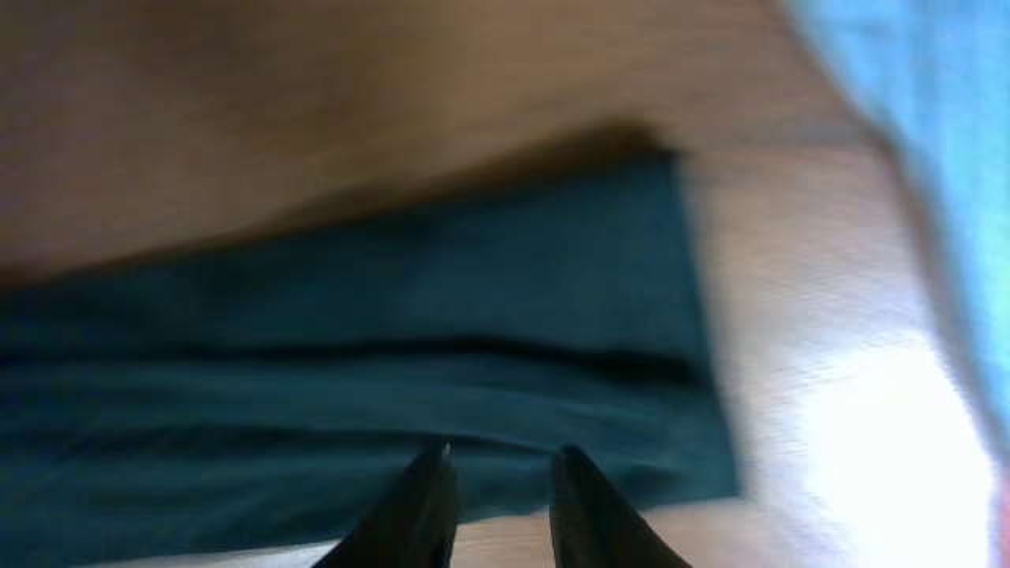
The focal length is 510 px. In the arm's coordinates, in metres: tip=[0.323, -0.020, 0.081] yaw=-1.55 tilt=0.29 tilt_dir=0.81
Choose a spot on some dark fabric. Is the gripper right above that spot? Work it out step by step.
Dark fabric: pixel (232, 381)
Going straight down, the gripper lands at: (555, 325)
Offset right in the picture ≈ -0.137 m
Offset up in the picture ≈ -0.034 m
Picture right, in the arm's axes = (cos(yaw), sin(yaw)) = (cos(-1.55), sin(-1.55)) = (0.021, -1.000)
Picture up, in the arm's axes = (-sin(yaw), cos(yaw)) = (1.000, 0.021)
Move = offset right × picture right + offset up × picture up = -0.137 × (0.021, -1.000) + (-0.034) × (1.000, 0.021) = (-0.037, 0.136) m
New position = tip + move = (0.323, -0.020) + (-0.037, 0.136) = (0.286, 0.116) m
Distance to move = √((-0.037)² + 0.136²) = 0.141 m
Lined up (within 0.02 m)? 0.141 ≥ 0.02, so no
